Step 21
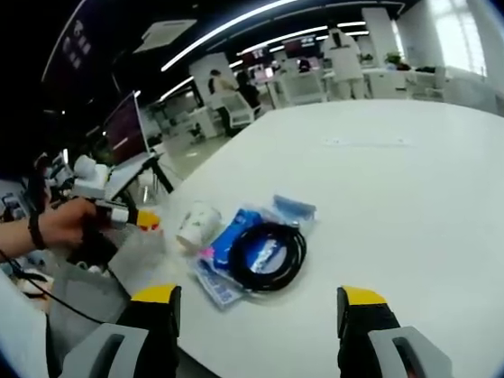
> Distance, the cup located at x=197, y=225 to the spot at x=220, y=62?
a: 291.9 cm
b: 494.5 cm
b: 494.5 cm
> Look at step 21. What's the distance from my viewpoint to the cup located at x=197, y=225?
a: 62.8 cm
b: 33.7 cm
b: 33.7 cm
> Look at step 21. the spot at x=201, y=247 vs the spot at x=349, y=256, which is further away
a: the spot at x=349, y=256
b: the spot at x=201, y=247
b: the spot at x=201, y=247
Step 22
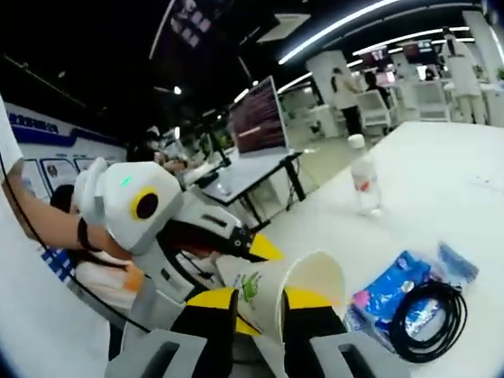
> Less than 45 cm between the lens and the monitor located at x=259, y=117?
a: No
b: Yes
a: No
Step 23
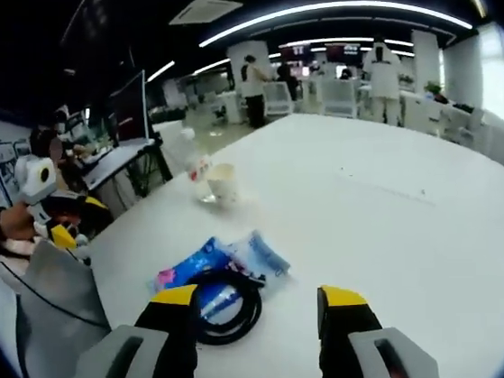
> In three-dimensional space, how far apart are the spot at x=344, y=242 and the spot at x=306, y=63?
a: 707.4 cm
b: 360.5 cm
b: 360.5 cm
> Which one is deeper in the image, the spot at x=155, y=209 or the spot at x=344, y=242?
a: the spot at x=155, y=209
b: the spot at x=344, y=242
a: the spot at x=155, y=209
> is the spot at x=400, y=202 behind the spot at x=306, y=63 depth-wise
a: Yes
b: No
b: No
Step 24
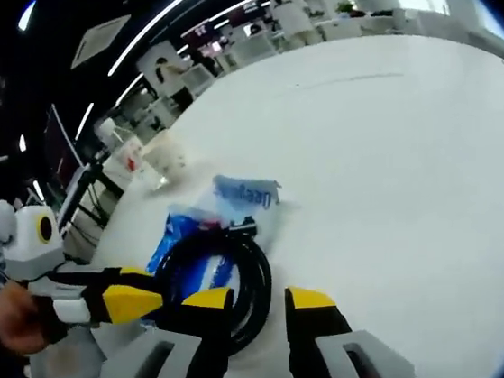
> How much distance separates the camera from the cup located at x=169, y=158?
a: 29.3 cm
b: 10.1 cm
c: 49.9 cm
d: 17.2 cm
a: 29.3 cm
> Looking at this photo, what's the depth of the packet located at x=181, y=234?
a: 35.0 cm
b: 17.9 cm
b: 17.9 cm
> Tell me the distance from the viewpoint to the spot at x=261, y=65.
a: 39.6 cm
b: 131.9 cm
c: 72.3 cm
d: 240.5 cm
c: 72.3 cm
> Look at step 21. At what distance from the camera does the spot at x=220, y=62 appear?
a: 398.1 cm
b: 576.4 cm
a: 398.1 cm
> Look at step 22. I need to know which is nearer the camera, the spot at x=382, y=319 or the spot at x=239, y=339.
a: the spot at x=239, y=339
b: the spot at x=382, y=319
b: the spot at x=382, y=319
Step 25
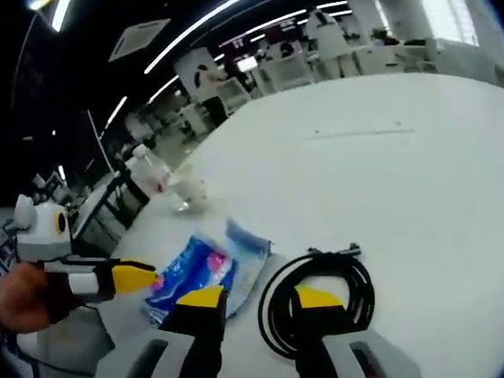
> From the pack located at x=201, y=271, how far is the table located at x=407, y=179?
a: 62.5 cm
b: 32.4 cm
b: 32.4 cm
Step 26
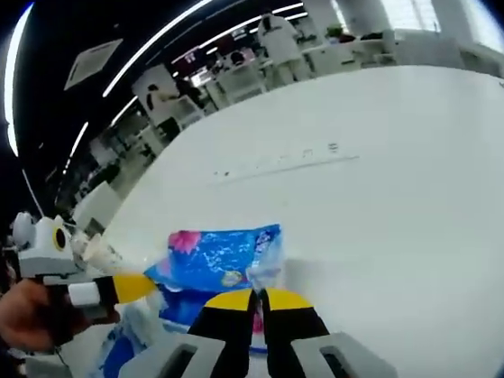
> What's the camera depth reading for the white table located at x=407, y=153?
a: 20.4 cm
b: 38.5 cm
a: 20.4 cm
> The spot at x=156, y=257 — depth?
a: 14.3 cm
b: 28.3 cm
b: 28.3 cm
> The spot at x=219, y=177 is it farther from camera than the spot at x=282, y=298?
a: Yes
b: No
a: Yes
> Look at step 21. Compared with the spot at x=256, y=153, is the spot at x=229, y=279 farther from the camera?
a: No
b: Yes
a: No
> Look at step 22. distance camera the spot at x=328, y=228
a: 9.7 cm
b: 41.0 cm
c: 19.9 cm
b: 41.0 cm
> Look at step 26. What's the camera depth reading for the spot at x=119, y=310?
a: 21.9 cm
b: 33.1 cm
a: 21.9 cm
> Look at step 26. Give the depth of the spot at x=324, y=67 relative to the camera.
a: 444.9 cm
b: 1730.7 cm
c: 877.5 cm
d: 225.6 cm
d: 225.6 cm
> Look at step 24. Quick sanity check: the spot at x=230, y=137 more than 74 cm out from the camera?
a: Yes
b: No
b: No
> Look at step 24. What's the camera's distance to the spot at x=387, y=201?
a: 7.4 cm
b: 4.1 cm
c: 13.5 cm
c: 13.5 cm
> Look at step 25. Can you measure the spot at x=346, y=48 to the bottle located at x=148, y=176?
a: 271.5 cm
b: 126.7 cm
a: 271.5 cm
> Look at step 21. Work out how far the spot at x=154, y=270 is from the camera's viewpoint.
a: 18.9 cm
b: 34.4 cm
b: 34.4 cm
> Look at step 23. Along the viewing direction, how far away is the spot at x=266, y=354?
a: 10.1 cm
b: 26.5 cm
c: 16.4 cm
c: 16.4 cm
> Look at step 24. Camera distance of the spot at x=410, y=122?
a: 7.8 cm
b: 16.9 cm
b: 16.9 cm
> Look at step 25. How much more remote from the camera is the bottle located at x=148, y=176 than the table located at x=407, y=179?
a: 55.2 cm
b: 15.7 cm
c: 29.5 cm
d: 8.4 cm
b: 15.7 cm
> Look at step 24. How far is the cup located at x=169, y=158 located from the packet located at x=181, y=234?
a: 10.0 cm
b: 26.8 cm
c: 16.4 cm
c: 16.4 cm
